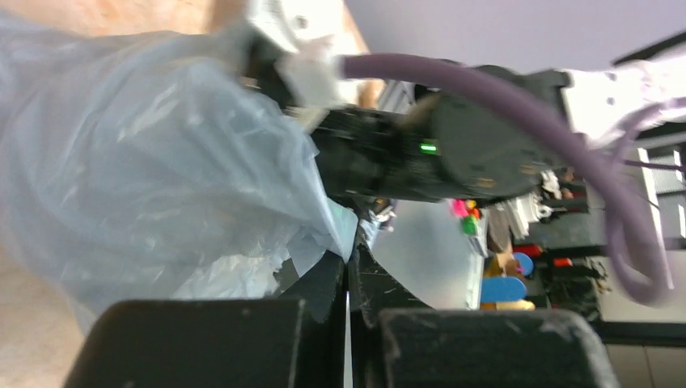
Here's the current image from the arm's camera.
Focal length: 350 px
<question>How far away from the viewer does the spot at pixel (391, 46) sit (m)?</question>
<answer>Approx. 0.731 metres</answer>
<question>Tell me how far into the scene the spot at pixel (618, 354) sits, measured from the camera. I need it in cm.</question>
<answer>Approx. 350.7 centimetres</answer>
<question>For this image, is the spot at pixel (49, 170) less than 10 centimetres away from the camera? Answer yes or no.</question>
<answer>No</answer>
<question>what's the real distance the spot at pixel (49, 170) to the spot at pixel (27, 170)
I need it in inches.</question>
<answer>Approx. 0.8 inches</answer>
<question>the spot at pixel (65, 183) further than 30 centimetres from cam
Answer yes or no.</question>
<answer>No</answer>
